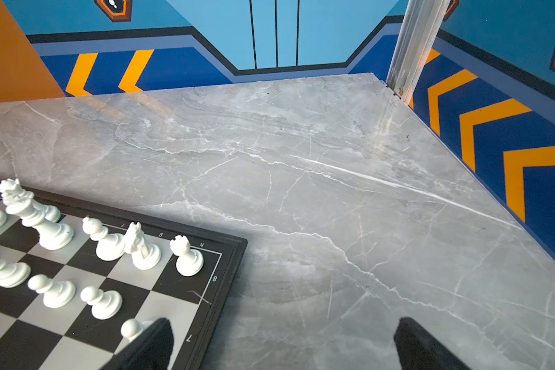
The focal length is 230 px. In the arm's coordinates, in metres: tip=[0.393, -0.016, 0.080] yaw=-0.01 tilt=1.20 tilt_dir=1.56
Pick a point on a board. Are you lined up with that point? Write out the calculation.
Board: pixel (35, 348)
Spot straight below the gripper: (281, 361)
Offset right in the image ~ -0.144 m
Offset up in the image ~ 0.005 m
Image right, in the arm's axes = (cos(yaw), sin(yaw)) = (cos(-0.01), sin(-0.01)) = (1.000, -0.010)
Image up, in the arm's axes = (-sin(yaw), cos(yaw)) = (0.010, 1.000)
Move = offset right * image right + offset up * image up = -0.144 * (1.000, -0.010) + 0.005 * (0.010, 1.000) = (-0.144, 0.006) m
New position = tip + move = (0.393, -0.016) + (-0.144, 0.006) = (0.249, -0.010) m
Distance to move = sqrt((-0.144)**2 + 0.006**2) = 0.144 m
Lined up (within 0.02 m)? 0.144 >= 0.02, so no
